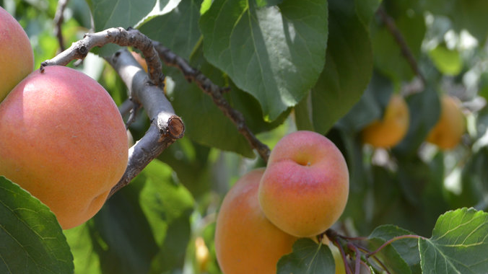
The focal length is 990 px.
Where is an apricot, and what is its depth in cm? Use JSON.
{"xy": [60, 141], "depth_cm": 29.4}
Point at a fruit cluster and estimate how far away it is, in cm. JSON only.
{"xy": [16, 107], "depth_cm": 29.9}
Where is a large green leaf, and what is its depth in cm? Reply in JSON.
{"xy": [264, 34], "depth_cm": 40.4}
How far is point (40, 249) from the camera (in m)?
0.290
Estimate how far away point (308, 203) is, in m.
0.371
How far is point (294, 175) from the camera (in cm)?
37.6
